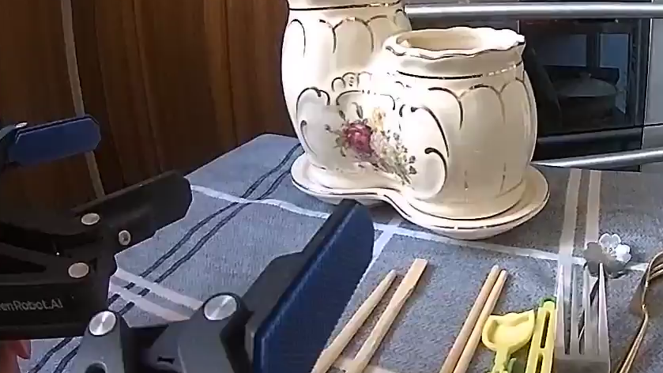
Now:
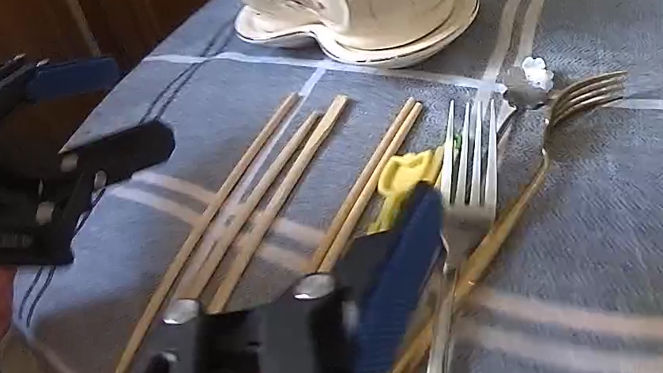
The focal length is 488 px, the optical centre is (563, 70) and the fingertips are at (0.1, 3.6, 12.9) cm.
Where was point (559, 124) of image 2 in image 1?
[648, 288]
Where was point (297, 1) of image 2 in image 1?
[374, 163]
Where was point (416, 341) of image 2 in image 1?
out of view
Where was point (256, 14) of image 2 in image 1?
[319, 168]
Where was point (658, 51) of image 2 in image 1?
out of view
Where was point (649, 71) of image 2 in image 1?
out of view
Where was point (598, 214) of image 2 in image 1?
out of view
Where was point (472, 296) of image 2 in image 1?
out of view
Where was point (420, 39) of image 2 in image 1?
[502, 214]
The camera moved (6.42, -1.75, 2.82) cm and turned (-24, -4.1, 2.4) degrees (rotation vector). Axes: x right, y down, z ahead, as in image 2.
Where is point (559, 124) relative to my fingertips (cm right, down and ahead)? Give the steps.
Same point in image 1: (648, 288)
Lens distortion: significant, but it mostly cancels in the depth
With the camera's turn undone = (648, 288) rotated by (24, 4.1, -2.4) degrees = (680, 68)
Parallax in x = 680 - 559 = 121 px
Pixels from centre = 680 - 563 = 117 px
Depth = (focal length × move right - pixels from centre × move ahead) / parallax = (488 × 6.42 - 117 × 2.82) / 121 = (3132.96 - 329.94) / 121 = 2803.02 / 121 = 23.2 cm
Right of the camera = (x - centre x) × depth / focal length = (559 - 563) × 23.2 / 488 = -0.2 cm
Down from the camera = (y - centre y) × depth / focal length = (124 - 70) × 23.2 / 488 = 2.6 cm
From the fingertips = (right, down, depth) - fingertips = (-0.2, 2.6, 23.2) - (0.1, 3.6, 12.9) = (-0.3, -1.0, 10.3) cm
If I closed now, would that point be between the fingertips? no
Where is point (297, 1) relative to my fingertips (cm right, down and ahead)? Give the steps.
Same point in image 1: (374, 163)
Lens distortion: too large to triangulate
Depth by eye ≈ 26.0 cm
Right of the camera ≈ -16.0 cm
Down from the camera ≈ -4.1 cm
From the fingertips = (right, down, depth) - fingertips = (-16.0, -4.1, 26.0) - (0.1, 3.6, 12.9) = (-16.1, -7.7, 13.1) cm
If I closed now, would that point be between the fingertips? no
